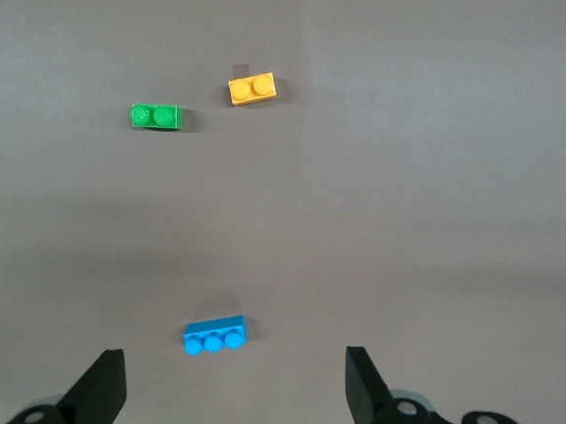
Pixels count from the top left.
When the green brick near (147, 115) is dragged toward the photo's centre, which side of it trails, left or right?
Left
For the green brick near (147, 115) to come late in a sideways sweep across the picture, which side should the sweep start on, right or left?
Right
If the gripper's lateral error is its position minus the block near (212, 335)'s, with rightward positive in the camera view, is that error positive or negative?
Positive
